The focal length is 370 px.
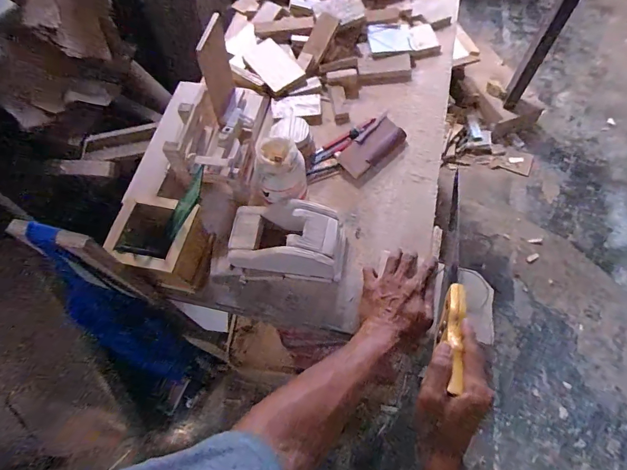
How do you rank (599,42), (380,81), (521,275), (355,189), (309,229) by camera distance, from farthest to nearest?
1. (599,42)
2. (521,275)
3. (380,81)
4. (355,189)
5. (309,229)

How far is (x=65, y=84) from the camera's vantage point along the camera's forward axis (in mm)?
891

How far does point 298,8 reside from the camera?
813mm

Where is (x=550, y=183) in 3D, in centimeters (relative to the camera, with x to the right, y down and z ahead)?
(109.1, -23.9, 171.5)

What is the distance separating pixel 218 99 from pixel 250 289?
13.86 inches

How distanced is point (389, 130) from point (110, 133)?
2.359 ft

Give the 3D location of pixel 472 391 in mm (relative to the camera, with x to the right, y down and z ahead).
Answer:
(165, 163, 387)

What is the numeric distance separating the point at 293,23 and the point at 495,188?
128.2cm

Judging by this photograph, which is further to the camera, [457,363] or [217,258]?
[217,258]

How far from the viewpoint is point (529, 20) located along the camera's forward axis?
219.7 cm

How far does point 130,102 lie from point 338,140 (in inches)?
27.21

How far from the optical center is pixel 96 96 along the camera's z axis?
0.96 meters

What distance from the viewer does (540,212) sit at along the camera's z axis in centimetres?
166.5

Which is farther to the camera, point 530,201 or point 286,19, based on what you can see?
point 530,201

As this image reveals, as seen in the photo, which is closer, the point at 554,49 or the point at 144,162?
the point at 144,162

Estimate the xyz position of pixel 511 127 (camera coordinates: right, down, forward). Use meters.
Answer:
(0.947, -0.515, 1.786)

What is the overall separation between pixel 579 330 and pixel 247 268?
4.706 ft

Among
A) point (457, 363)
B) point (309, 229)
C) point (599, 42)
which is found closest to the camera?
point (457, 363)

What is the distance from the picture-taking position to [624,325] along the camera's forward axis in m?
1.43

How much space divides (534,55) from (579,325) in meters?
1.08

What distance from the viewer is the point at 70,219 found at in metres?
1.00

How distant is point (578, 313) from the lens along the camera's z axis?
1449mm

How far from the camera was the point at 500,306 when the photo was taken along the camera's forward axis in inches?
59.52
